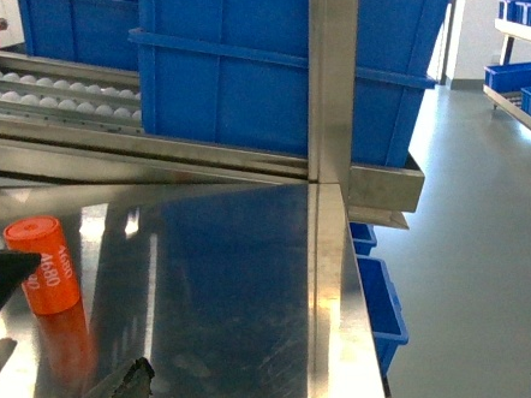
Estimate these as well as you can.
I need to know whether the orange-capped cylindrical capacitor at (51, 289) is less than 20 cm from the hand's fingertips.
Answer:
No.
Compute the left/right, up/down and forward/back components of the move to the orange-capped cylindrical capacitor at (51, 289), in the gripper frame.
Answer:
Left by 24.4 cm, then down by 17.5 cm, then forward by 29.5 cm.
